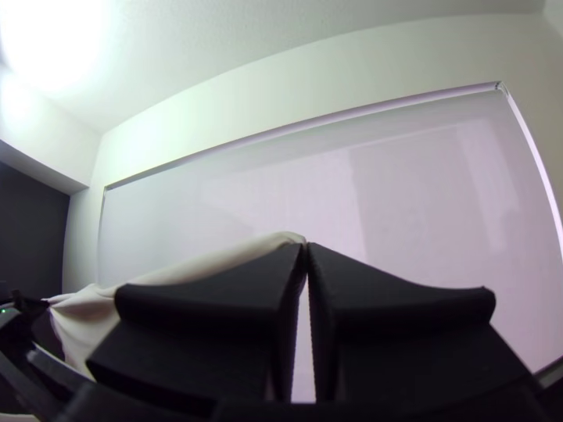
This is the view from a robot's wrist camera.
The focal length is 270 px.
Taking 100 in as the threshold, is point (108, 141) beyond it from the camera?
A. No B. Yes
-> A
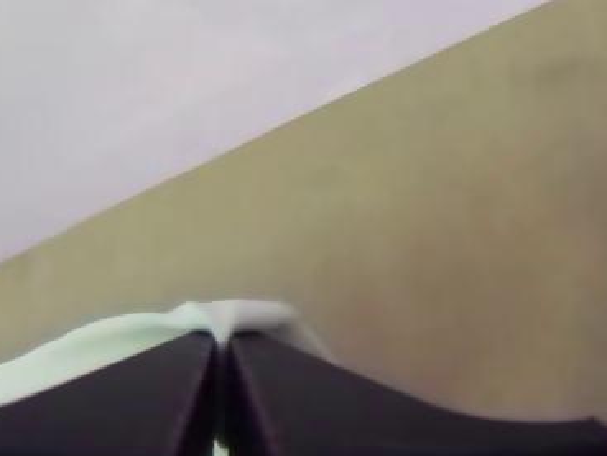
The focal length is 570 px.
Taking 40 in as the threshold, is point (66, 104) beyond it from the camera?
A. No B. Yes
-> A
